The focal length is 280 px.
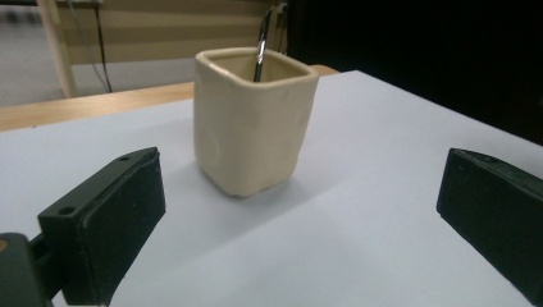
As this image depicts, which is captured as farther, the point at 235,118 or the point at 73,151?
the point at 73,151

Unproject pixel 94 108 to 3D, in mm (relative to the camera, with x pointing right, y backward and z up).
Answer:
(-240, -373, 62)

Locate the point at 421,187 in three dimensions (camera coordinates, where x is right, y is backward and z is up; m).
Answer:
(0.168, -0.308, -0.038)

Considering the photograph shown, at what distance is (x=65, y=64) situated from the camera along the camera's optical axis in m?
1.282

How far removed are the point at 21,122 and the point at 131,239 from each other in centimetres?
35.9

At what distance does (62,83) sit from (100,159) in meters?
1.771

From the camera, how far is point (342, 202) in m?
0.267

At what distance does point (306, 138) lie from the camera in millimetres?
356

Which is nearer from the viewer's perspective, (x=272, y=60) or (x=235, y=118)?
(x=235, y=118)

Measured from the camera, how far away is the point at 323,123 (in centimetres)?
39.6

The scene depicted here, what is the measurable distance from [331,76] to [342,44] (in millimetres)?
895

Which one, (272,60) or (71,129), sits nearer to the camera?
(272,60)

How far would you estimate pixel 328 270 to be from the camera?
20.5 centimetres

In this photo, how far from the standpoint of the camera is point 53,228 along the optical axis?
0.055 meters

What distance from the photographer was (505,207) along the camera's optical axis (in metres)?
0.071

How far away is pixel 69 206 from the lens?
0.058 metres

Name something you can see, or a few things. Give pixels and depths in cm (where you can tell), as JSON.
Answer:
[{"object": "cup", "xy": [250, 119], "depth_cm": 19.6}, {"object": "pen", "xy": [260, 44]}]

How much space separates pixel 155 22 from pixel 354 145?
1375 millimetres
